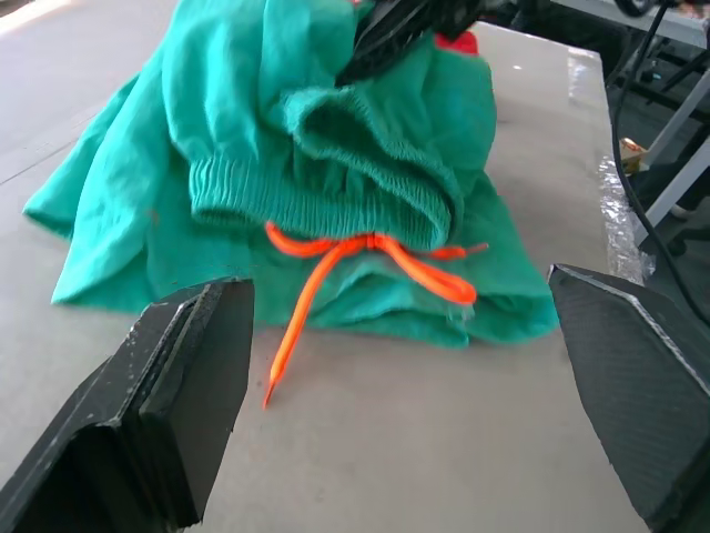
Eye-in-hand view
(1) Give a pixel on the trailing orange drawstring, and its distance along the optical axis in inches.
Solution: (323, 265), 7 inches
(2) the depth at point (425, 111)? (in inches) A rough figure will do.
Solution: around 9 inches
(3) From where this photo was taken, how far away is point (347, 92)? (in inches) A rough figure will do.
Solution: around 7 inches
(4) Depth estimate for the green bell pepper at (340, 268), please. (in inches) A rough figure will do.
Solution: not in view
